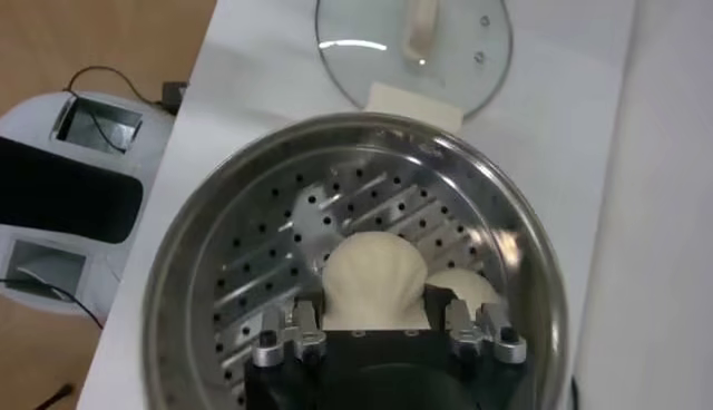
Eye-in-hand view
<question>Tell me how far into the scene the surface at column 308, row 71 sits, measured from the camera.</question>
<answer>I'd say 49.9 centimetres.</answer>
<question>What distance is the held baozi at column 375, row 275 from the camera at?</question>
<answer>Estimated at 23.3 centimetres.</answer>
<question>Could you check which is nearer to the camera, the surface at column 86, row 291 or the surface at column 447, row 110?</question>
<answer>Going with the surface at column 447, row 110.</answer>
